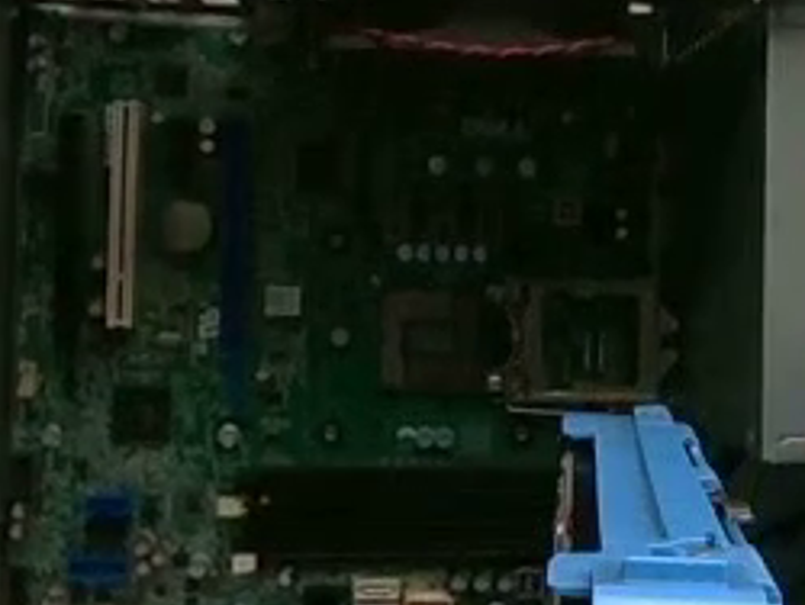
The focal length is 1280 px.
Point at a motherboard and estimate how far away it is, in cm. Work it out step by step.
Position in the image: (336, 255)
Edge pixels: (17, 316), (668, 316)
Span in pixels = 668 − 17 = 651 px
True span ≈ 24.8 cm
Depth = focal length × true span / span in pixels = 1280 × 24.8 / 651 = 48.8 cm
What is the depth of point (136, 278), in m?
0.486
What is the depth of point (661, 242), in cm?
50.9
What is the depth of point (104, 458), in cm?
48.4
